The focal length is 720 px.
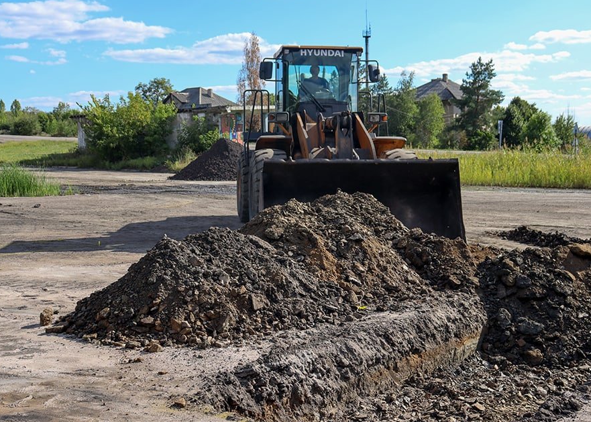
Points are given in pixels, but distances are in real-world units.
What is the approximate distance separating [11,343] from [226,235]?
2.04 metres

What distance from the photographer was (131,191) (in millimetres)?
20490

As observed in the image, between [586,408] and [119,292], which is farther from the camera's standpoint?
[119,292]

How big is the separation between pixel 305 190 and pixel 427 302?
12.3 feet

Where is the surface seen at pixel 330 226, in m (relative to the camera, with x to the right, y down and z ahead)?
(0.35, 0.16, 7.23)

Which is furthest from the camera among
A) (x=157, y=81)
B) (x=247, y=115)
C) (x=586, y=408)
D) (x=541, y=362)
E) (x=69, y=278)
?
(x=157, y=81)

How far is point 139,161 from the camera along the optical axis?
3517 centimetres

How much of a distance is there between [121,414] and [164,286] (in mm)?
1729

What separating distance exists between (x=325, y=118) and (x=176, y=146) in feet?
78.7

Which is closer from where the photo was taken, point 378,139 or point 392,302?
point 392,302

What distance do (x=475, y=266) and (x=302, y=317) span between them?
2.04 metres

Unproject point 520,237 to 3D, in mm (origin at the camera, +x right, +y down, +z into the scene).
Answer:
(3247, 388, 10304)

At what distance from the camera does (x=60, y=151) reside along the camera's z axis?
148ft

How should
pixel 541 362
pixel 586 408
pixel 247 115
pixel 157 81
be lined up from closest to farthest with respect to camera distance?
pixel 586 408 < pixel 541 362 < pixel 247 115 < pixel 157 81

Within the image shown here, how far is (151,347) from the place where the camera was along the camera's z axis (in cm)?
497

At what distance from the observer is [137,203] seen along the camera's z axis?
1646 centimetres

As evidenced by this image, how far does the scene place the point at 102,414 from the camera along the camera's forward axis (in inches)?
150

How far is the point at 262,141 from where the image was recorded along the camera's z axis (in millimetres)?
11848

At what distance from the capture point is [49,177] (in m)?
27.4

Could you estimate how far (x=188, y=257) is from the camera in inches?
231

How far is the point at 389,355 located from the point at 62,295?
3.29 meters

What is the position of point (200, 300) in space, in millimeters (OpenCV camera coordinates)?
(-713, 678, 5419)

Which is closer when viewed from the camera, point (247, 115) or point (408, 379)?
point (408, 379)
